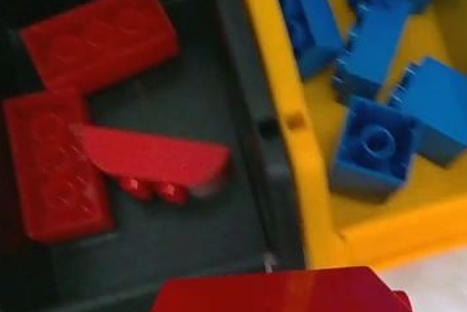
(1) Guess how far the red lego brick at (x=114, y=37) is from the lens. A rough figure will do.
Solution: 0.24 metres
